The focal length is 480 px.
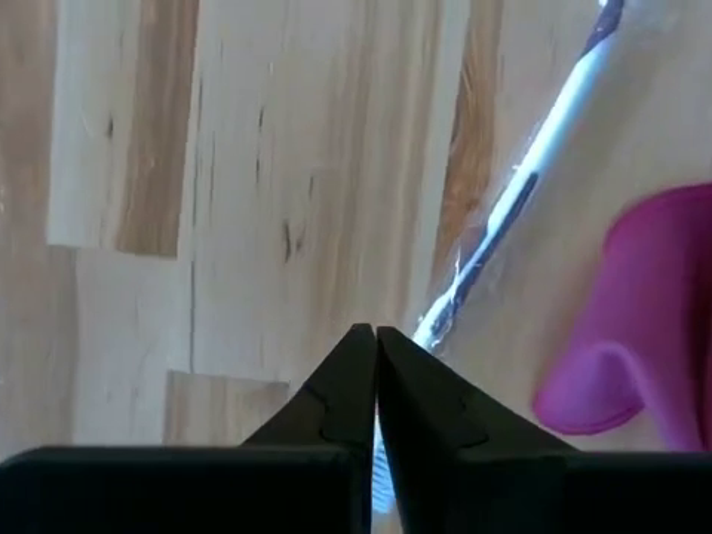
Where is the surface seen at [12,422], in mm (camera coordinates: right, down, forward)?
(-121, 54, 160)

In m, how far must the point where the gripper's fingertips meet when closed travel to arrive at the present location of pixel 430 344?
0.066

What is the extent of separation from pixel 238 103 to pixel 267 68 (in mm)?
15

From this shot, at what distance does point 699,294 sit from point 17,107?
0.756 feet

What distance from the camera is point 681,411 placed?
0.475ft

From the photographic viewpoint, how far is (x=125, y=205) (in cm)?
15.5

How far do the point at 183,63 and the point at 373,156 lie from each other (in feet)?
0.224

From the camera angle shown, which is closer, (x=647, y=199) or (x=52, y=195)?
(x=52, y=195)

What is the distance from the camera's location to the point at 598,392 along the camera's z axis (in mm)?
159

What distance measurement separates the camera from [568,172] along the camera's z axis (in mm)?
169

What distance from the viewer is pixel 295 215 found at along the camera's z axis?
6.35 inches

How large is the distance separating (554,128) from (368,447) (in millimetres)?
142

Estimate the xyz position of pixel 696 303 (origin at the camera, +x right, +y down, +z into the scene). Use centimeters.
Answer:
(11.1, 1.2, 16.2)

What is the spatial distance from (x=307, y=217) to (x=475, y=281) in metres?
0.062

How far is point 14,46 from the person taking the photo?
14.6cm

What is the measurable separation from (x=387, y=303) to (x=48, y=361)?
0.391ft

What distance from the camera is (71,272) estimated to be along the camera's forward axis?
156mm

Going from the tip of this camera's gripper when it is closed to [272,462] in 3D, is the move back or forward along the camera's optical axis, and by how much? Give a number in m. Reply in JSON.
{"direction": "back", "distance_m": 0.076}

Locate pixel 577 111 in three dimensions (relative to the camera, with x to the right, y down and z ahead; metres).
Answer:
(0.074, -0.052, 0.166)

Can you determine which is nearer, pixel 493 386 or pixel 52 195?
pixel 52 195

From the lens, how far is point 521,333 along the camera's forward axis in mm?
174

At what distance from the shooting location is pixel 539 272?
172 millimetres

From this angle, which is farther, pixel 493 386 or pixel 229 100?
pixel 493 386

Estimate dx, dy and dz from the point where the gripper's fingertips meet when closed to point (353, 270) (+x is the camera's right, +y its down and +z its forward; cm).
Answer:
(-0.5, -1.9, 5.6)

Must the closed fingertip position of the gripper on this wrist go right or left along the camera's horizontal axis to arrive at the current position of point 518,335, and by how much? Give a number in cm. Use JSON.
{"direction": "right", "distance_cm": 5.4}
